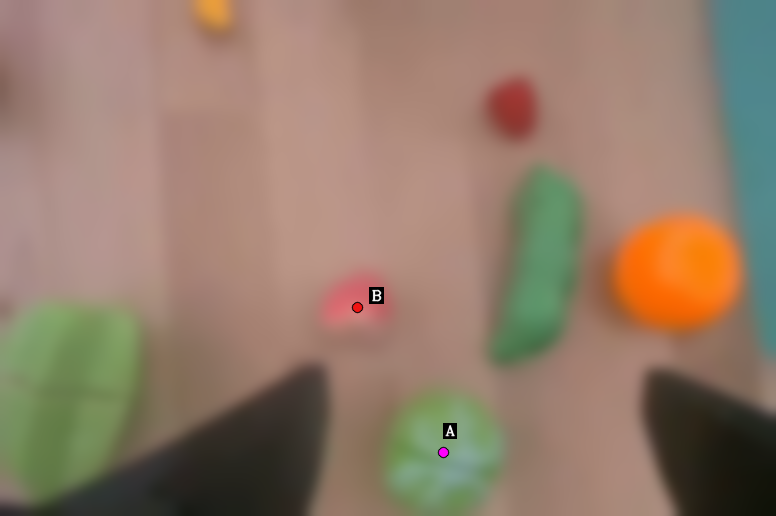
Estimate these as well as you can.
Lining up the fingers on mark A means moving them ten millimetres to the left and seventy-three millimetres down.
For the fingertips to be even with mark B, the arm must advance one hundred twenty-one millimetres.
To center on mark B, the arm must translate left.
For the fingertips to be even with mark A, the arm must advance eighty-five millimetres.
